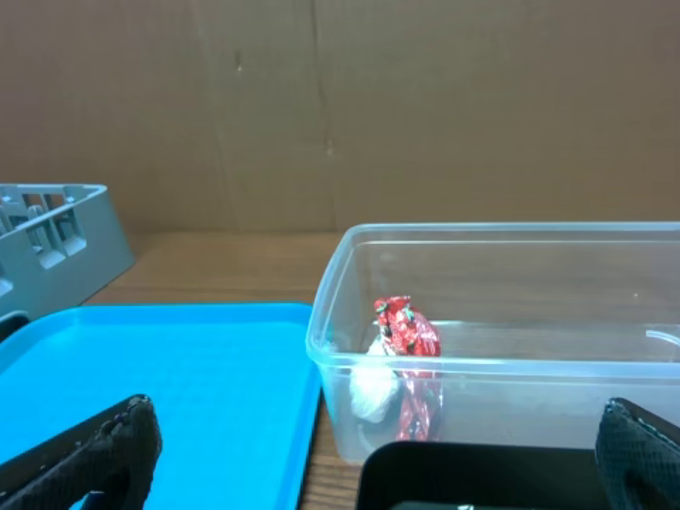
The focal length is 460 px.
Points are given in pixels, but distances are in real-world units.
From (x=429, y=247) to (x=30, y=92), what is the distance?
1.939ft

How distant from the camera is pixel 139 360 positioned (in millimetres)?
422

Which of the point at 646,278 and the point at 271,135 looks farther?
the point at 271,135

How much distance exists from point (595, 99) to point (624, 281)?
241mm

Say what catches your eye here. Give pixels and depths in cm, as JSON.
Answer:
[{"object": "plain cardboard backdrop", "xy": [353, 114], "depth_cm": 56.8}]

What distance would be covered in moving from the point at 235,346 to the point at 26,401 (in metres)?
0.165

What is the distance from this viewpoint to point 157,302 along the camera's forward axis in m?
0.517

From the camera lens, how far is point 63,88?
63.2 centimetres

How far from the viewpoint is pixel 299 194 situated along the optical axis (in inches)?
25.01

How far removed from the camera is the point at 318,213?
2.109 ft

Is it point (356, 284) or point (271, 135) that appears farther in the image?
point (271, 135)

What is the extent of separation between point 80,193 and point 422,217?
0.431 m

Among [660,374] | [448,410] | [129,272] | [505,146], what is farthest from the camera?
[129,272]

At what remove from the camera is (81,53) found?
1.976ft

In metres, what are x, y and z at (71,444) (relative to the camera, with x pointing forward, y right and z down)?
(0.075, -0.042, 0.029)

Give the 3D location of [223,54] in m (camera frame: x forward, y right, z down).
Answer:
(0.565, -0.140, -0.243)

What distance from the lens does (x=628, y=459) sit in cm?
8.1

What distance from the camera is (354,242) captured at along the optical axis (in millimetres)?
392
